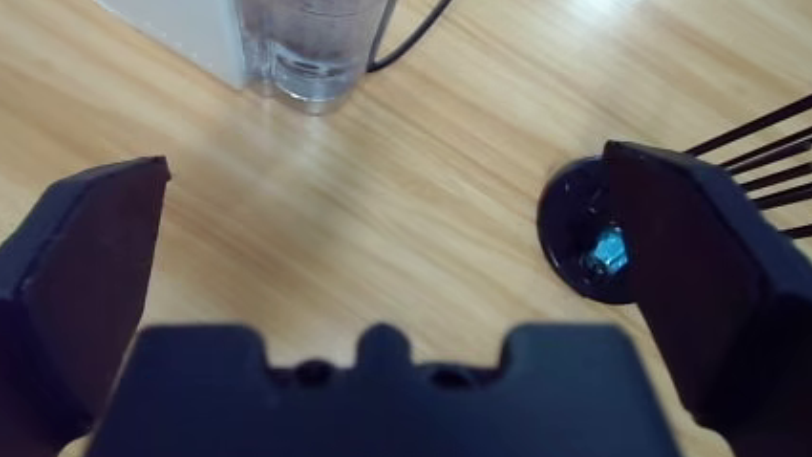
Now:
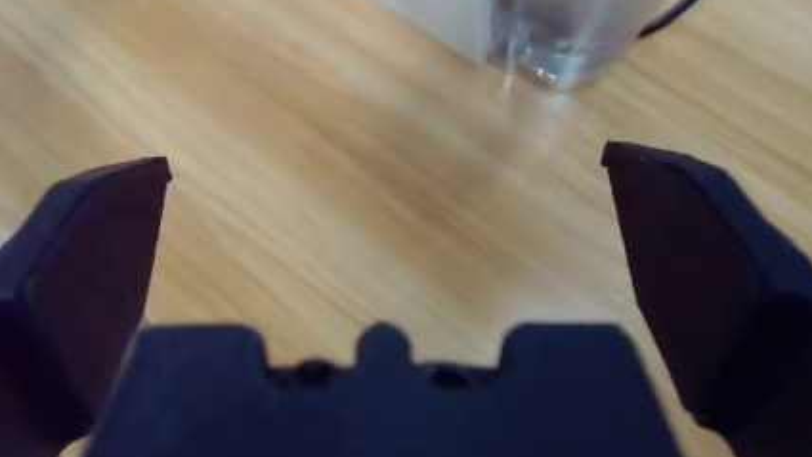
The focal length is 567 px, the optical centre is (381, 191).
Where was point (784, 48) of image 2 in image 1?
[475, 83]
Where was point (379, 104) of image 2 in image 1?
[137, 122]
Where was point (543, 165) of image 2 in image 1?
[297, 176]
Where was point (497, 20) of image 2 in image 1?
[247, 43]
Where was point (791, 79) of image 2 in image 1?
[482, 106]
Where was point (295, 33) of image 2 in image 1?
[44, 51]
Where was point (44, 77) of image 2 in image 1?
out of view
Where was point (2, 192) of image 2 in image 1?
out of view
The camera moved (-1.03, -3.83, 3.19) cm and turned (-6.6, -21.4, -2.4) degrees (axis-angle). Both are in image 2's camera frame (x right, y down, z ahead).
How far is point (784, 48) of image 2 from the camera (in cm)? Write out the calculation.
Match in image 1: (475, 83)
Lens distortion: small
With the camera's turn undone = (475, 83) rotated by (6.6, 21.4, 2.4) degrees = (734, 0)
Shift in x = 734 − 784 = -50 px
Pixels from centre = 734 − 381 = 353 px
Depth = (focal length × move right − pixels from centre × move ahead) / shift = (567 × (-1.03) − 353 × 3.19) / (-50) = (-584.01 − 1126.07) / (-50) = -1710.08 / (-50) = 34.2 cm
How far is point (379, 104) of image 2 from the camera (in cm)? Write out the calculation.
Match in image 1: (137, 122)
Lens distortion: small
With the camera's turn undone = (137, 122) rotated by (6.6, 21.4, 2.4) degrees = (364, 57)
Shift in y = 57 − 104 = -47 px
Pixels from centre = 57 − 191 = -134 px
Depth = (focal length × move down − pixels from centre × move ahead) / shift = (567 × (-3.83) − (-134) × 3.19) / (-47) = (-2171.61 − (-427.46)) / (-47) = -1744.15 / (-47) = 37.1 cm
